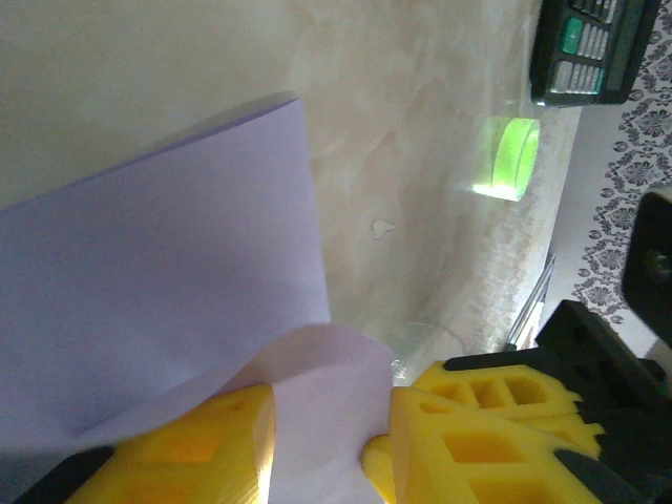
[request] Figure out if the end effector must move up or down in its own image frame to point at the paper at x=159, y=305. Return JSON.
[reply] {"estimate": "up"}
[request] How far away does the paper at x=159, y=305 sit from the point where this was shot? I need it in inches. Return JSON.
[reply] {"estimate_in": 3}
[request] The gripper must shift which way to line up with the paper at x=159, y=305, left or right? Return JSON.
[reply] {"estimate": "left"}
